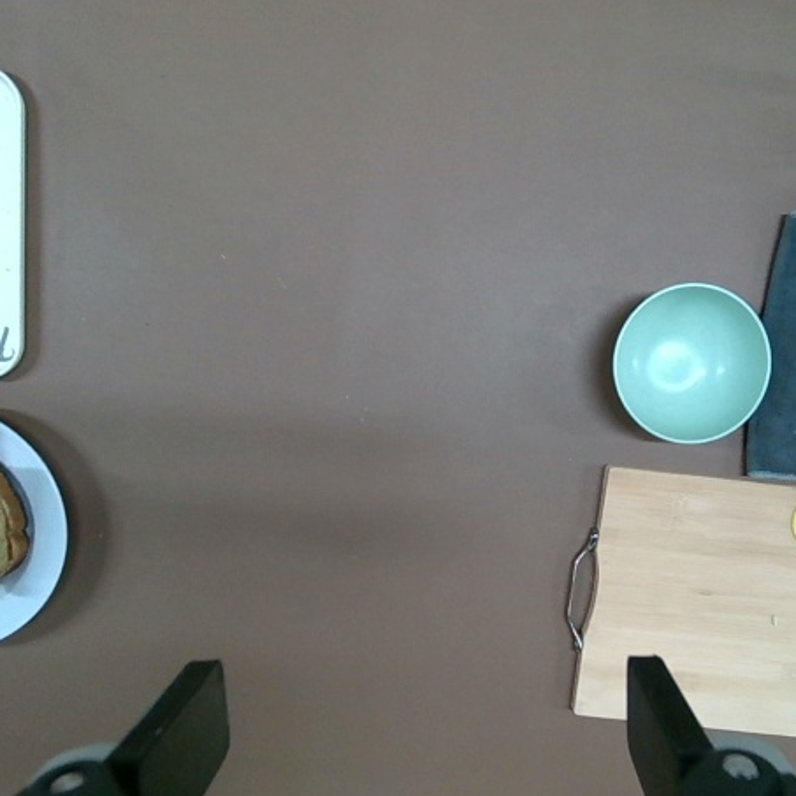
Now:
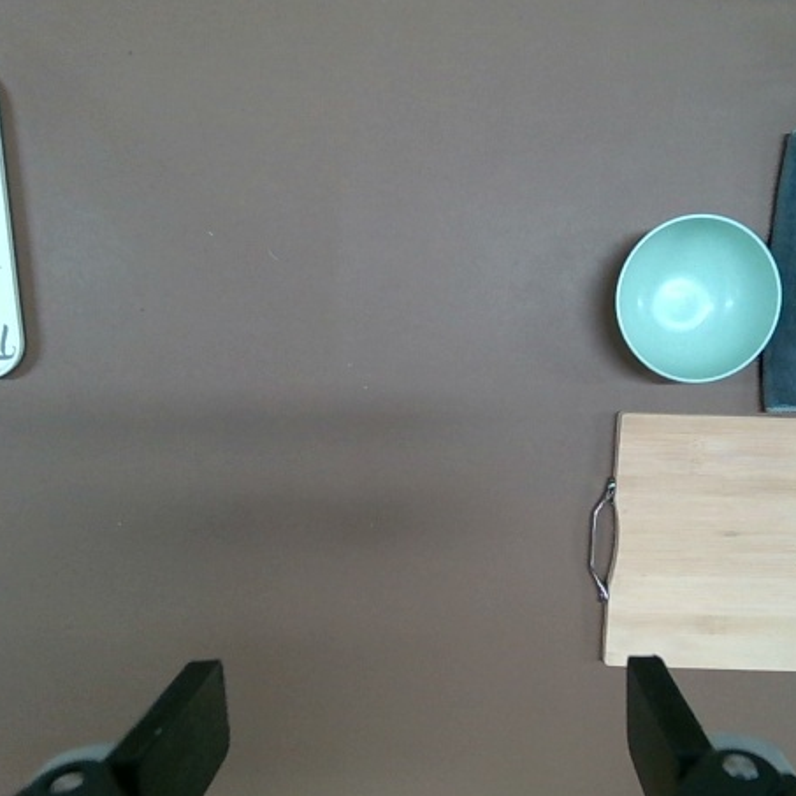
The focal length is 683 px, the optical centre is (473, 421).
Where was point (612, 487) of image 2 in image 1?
[594, 538]
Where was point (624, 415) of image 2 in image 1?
[611, 469]
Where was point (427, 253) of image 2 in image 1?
[434, 296]
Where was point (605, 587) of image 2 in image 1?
[580, 636]
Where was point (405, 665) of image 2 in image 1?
[374, 700]
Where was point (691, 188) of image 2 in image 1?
[692, 257]
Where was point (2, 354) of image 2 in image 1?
[0, 355]
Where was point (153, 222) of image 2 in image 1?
[167, 240]
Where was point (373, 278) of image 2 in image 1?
[379, 314]
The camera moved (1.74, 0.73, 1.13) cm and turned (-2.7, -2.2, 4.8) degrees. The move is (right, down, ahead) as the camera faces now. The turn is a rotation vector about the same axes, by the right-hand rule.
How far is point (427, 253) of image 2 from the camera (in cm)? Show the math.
In image 1: (434, 296)
Lens distortion: small
Without the rotation = (434, 296) rotated by (2.7, 2.2, -4.8) degrees = (448, 265)
Parallax in x = 448 − 427 = 21 px
Pixels from centre = 448 − 473 = -25 px
Depth = (focal length × move right − pixels from centre × move ahead) / parallax = (683 × 1.74 − (-25) × 1.13) / 21 = (1188.42 − (-28.25)) / 21 = 1216.67 / 21 = 57.9 cm
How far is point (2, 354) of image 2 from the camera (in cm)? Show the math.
In image 1: (0, 355)
Lens distortion: small
Without the rotation = (0, 355) rotated by (2.7, 2.2, -4.8) degrees = (31, 362)
Parallax in x = 31 − 2 = 29 px
Pixels from centre = 31 − 473 = -442 px
Depth = (focal length × move right − pixels from centre × move ahead) / parallax = (683 × 1.74 − (-442) × 1.13) / 29 = (1188.42 − (-499.46)) / 29 = 1687.88 / 29 = 58.2 cm
